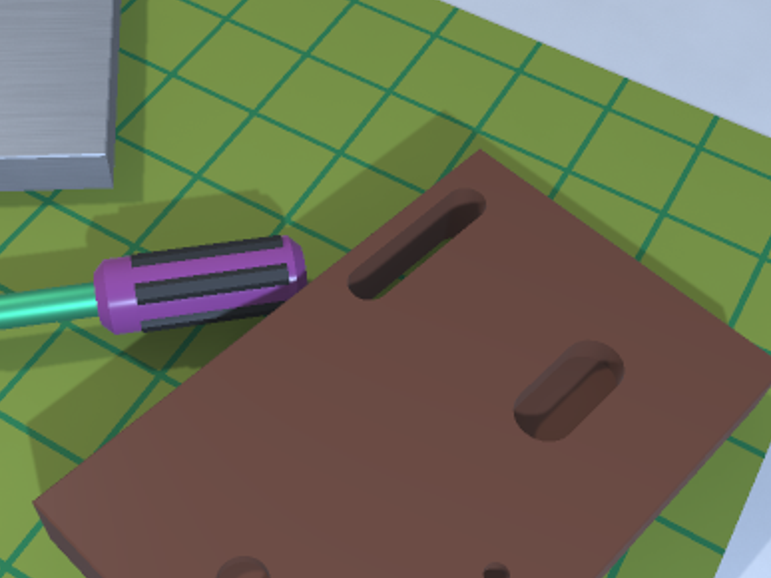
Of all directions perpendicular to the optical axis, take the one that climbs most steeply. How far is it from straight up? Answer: 54°
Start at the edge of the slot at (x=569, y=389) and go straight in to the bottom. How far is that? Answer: 0.007 metres
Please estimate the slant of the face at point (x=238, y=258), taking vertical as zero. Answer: 81°
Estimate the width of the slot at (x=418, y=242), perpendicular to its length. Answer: 0.011 metres
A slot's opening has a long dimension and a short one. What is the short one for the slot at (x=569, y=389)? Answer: 0.015 metres
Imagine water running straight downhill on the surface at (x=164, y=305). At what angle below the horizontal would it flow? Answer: 69°
